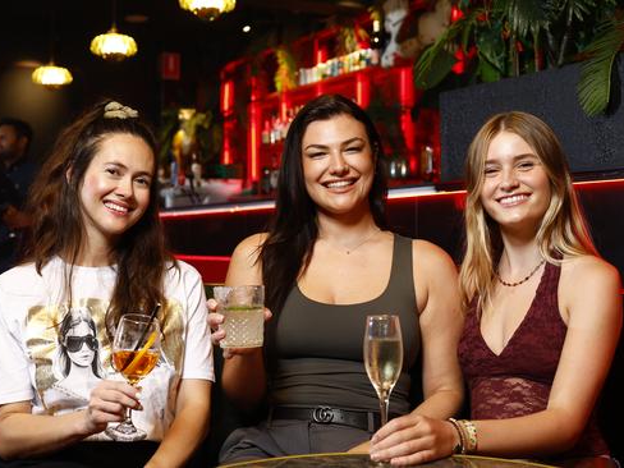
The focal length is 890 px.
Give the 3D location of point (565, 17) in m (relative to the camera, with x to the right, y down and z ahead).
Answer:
(1.01, -0.87, 3.55)

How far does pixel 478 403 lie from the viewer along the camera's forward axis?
208 cm

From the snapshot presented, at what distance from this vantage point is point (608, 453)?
6.57ft

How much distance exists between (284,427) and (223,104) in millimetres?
9073

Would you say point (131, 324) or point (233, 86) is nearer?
point (131, 324)

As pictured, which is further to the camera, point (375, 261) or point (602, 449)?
point (375, 261)

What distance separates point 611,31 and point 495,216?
4.88 ft

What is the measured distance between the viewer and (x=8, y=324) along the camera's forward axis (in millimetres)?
2022

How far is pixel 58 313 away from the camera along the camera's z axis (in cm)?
205

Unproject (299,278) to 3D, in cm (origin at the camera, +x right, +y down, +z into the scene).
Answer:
(-3, 12, 232)

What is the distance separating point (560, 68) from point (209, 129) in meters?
7.32

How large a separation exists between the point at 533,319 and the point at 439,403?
12.1 inches

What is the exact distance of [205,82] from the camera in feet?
36.2

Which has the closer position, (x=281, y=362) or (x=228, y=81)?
(x=281, y=362)

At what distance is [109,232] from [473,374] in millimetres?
935

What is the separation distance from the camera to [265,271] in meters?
2.33

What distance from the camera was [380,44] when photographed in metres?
7.15

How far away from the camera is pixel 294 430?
2154mm

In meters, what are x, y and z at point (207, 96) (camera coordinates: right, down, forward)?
(-1.30, -1.71, 11.12)

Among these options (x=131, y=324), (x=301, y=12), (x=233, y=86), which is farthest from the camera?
(x=233, y=86)

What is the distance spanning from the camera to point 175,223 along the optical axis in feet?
22.7

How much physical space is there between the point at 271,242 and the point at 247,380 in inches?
15.6

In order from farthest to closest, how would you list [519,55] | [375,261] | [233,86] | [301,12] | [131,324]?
[233,86]
[301,12]
[519,55]
[375,261]
[131,324]
